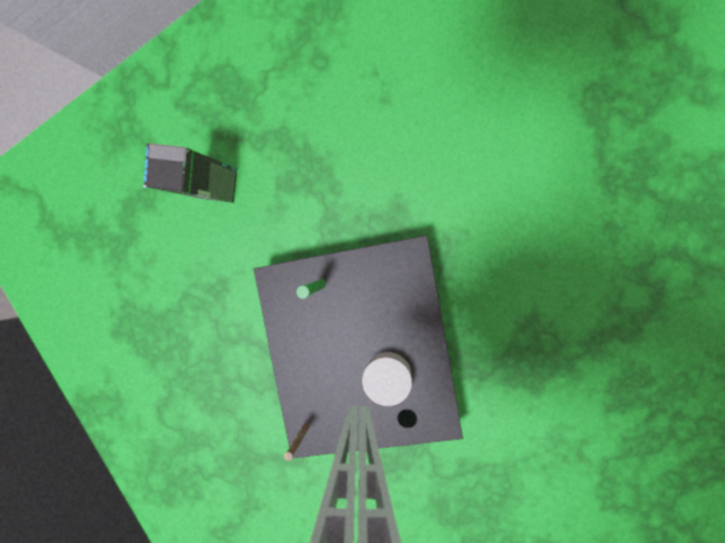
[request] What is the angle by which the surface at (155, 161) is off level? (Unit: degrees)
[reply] 0
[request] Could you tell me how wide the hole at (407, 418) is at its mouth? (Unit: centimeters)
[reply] 1.2
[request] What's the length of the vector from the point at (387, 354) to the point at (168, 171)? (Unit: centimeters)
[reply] 15.0
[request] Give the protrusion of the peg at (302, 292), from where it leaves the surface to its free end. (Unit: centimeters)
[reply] 3.8
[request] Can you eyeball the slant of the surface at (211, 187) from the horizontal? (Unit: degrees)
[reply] 90
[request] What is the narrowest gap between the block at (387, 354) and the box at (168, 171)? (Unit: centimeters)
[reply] 4.6
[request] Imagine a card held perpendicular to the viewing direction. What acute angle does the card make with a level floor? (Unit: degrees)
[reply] 9
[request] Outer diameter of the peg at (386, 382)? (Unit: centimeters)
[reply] 2.7
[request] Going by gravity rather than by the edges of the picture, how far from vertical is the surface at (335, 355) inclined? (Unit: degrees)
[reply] 90
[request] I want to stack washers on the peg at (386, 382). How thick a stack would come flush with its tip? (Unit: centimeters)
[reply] 1.2
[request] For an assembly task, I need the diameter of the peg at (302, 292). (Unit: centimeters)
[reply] 0.6
